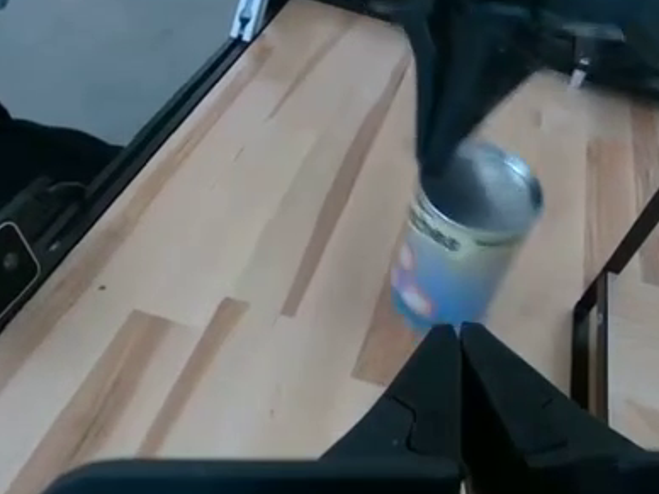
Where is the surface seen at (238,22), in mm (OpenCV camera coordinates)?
(-82, -208, 533)

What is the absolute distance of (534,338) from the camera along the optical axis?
0.34m

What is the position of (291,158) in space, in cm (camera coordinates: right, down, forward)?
(-2.7, -6.7, 43.1)

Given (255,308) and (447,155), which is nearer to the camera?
(447,155)

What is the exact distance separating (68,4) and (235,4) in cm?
160.2

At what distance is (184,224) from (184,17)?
0.26 metres

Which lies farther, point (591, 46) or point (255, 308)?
point (591, 46)

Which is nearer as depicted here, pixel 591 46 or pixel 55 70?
pixel 591 46

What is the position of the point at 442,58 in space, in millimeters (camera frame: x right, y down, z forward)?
(58, -96, 280)

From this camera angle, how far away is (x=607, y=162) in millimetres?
466

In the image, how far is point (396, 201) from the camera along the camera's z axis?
0.41m

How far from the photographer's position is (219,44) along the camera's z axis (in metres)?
0.53

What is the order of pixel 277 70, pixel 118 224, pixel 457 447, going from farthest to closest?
pixel 277 70 > pixel 118 224 > pixel 457 447

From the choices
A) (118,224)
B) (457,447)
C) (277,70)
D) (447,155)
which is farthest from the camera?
(277,70)

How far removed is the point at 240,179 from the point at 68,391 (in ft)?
0.59

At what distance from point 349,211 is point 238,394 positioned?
15.6cm

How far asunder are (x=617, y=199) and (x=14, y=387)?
0.43m

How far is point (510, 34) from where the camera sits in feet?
0.83

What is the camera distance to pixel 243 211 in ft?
1.29

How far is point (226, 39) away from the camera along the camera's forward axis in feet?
1.73

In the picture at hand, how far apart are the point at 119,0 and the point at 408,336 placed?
196.3cm

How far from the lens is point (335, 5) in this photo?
1.945 ft

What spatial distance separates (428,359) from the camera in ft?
0.28
